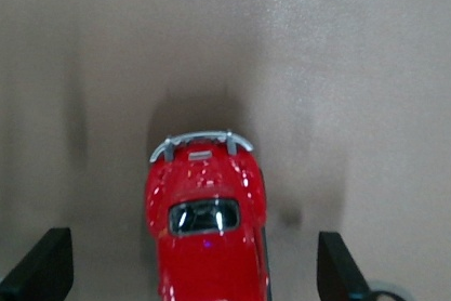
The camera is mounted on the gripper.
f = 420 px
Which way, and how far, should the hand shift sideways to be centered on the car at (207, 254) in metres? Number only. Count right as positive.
+0.004

